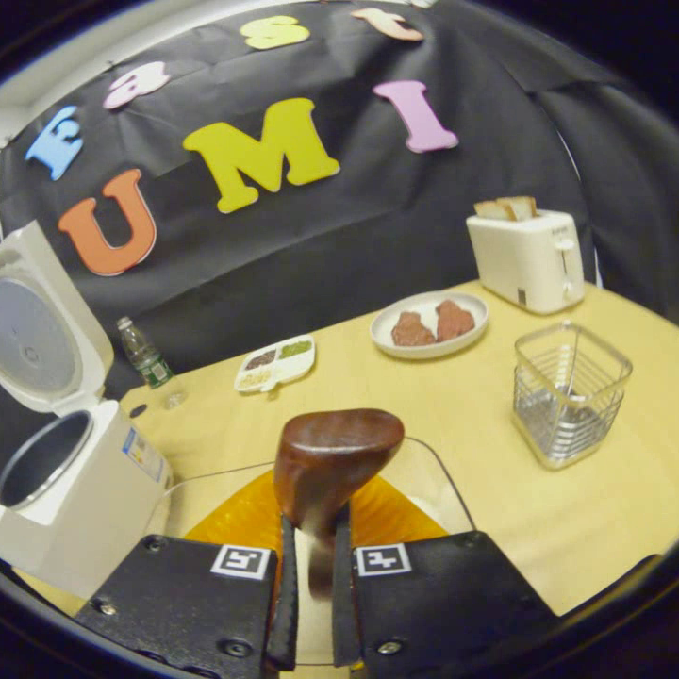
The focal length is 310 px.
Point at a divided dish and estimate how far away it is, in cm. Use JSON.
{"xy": [274, 363], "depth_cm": 58.4}
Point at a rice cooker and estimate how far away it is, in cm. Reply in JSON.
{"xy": [79, 490], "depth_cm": 17.7}
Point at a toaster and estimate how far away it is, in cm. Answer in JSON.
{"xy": [527, 256], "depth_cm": 34.8}
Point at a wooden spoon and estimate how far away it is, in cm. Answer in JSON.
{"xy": [336, 457], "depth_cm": 6.6}
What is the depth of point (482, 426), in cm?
27.3
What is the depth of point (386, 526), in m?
0.08
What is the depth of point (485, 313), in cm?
44.5
